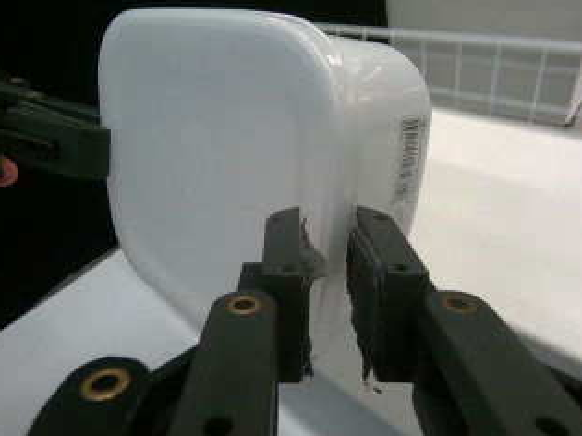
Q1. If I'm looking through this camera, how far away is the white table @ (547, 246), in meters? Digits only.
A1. 0.183

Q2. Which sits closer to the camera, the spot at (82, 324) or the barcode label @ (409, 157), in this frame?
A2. barcode label @ (409, 157)

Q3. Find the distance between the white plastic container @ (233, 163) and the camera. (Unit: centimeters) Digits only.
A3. 14.3

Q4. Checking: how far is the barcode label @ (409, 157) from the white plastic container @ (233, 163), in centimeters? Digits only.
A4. 6.1

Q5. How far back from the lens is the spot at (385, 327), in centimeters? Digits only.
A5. 7.7

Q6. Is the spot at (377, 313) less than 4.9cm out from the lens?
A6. Nope

